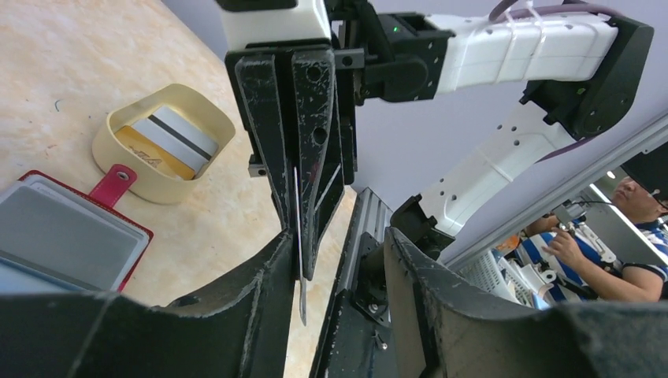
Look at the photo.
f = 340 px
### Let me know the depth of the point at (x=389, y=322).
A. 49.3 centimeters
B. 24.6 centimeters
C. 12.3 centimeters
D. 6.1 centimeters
A.

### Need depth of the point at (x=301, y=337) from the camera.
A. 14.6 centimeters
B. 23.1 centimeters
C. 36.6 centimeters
C.

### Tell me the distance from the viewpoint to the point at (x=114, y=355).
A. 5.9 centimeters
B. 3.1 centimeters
B.

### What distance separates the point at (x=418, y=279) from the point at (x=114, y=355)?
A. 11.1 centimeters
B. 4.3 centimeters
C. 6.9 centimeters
C.

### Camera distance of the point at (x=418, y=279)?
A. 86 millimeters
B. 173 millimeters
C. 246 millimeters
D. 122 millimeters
A.

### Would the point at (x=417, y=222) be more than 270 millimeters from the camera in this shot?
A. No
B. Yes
B.

